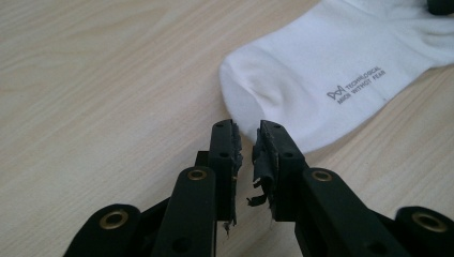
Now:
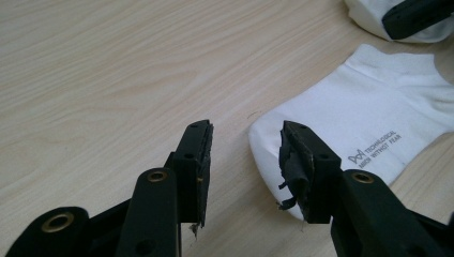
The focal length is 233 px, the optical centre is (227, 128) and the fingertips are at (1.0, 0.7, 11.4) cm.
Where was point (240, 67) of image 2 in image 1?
[214, 2]
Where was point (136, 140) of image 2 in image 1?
[100, 85]
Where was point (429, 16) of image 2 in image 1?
out of view
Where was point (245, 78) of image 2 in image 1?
[220, 13]
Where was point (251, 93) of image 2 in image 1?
[226, 30]
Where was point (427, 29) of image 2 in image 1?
out of view
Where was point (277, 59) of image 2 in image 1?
out of view
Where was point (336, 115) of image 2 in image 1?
[318, 49]
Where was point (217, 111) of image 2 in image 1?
[189, 51]
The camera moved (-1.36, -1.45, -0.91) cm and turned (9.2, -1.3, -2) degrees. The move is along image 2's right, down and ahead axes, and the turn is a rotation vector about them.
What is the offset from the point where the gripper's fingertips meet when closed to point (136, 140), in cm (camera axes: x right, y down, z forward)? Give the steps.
Match in image 1: (100, 85)
Lens distortion: small
Corrected for the turn = (100, 85) rotated by (-9.2, 1.3, 2) degrees = (110, 119)
Disparity in x = 110 − 136 = -26 px
Pixels from centre = 110 − 227 = -117 px
Depth = (focal length × move right − pixels from centre × move ahead) ÷ disparity = (233 × (-1.36) − (-117) × (-0.91)) ÷ (-26) = (-316.88 − 106.47) ÷ (-26) = -423.35 ÷ (-26) = 16.3 cm
Right of the camera = (x − centre x) × depth ÷ focal length = (136 − 227) × 16.3 ÷ 233 = -6.4 cm
Down from the camera = (y − centre y) × depth ÷ focal length = (140 − 128) × 16.3 ÷ 233 = 0.8 cm
Offset = (right, down, depth) − fingertips = (-6.4, 0.8, 16.3) − (1.0, 0.7, 11.4) = (-7.4, 0.1, 4.9) cm
Between the fingers? no
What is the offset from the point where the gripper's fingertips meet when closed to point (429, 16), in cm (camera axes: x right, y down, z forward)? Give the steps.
Match in image 1: out of view, so can't triangulate
Depth ≈ 18.4 cm
Right of the camera ≈ 16.1 cm
Down from the camera ≈ -8.9 cm
Offset = (right, down, depth) − fingertips = (16.1, -8.9, 18.4) − (1.0, 0.7, 11.4) = (15.1, -9.6, 7.0) cm
Between the fingers? no
